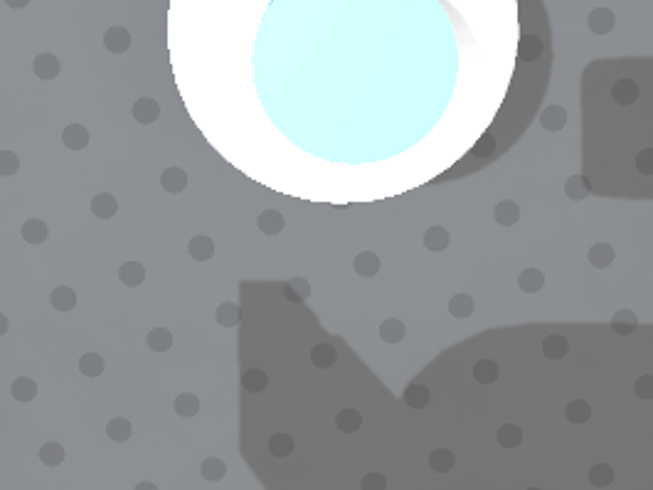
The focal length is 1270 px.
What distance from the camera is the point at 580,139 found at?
1.146ft

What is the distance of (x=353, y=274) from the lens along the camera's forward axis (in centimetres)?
35.8

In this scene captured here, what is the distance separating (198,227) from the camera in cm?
35.3

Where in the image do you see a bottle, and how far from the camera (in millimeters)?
[343,28], 182 millimeters

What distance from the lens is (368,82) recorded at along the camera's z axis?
184mm

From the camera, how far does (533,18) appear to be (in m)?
0.34

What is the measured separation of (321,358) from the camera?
0.36 m
